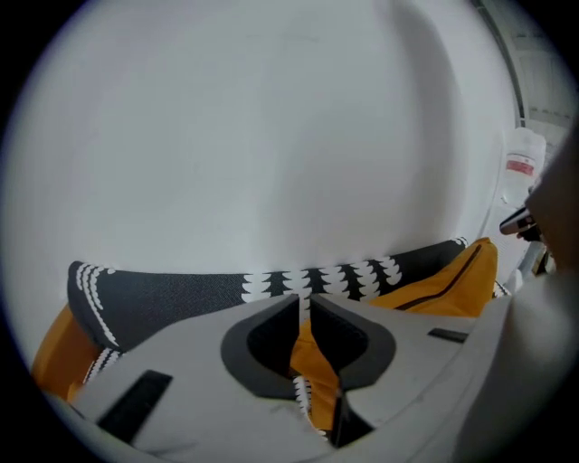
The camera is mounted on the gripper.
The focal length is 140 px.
- Check if point x=209, y=241 is closer to camera than point x=309, y=122. Return a boolean.
- false
- Check if point x=384, y=199 is closer to camera than point x=345, y=254. Return a boolean.
- true
- Check if point x=229, y=155 is closer to camera than point x=388, y=212. Return a boolean.
- true
- What distance separates point x=340, y=288 from the camera? Tell me briefly.
- It's about 0.22 m away.
- Measure the straight-line distance from point x=384, y=199 to point x=345, y=254. Tell me briefly.
- Around 0.12 m, point to point.
